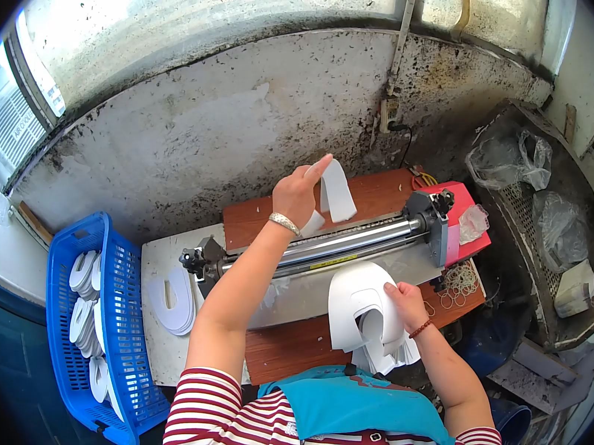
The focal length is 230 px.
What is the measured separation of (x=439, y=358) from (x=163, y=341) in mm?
777

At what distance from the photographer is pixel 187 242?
0.751 m

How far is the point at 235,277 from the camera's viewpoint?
33.8cm

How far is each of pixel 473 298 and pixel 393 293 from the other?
1.535ft

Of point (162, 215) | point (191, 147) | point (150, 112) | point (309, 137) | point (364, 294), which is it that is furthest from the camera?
point (162, 215)

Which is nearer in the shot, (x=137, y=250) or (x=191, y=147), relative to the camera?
(x=191, y=147)

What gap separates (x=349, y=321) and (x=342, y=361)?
9.09 inches

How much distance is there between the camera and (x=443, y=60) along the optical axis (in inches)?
19.91

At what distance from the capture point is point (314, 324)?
59.8 cm

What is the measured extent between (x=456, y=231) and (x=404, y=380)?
1.142 m

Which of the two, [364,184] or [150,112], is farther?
[364,184]

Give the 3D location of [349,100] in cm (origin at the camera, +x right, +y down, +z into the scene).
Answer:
(16.4, -38.6, 63.6)

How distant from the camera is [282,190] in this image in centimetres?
39.3

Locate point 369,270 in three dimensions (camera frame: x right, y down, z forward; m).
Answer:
(0.152, 0.102, 0.458)

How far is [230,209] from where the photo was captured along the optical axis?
807 millimetres

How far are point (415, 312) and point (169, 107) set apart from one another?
29.85 inches

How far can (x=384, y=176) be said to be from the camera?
823 millimetres

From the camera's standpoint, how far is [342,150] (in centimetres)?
84.4

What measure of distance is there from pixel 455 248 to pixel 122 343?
1043 mm

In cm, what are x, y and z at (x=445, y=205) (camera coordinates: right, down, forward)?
(30.0, -3.4, 39.2)

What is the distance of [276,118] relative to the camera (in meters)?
0.640

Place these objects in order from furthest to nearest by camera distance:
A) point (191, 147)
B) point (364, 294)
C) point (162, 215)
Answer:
point (162, 215)
point (191, 147)
point (364, 294)

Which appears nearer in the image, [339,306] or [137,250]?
[339,306]
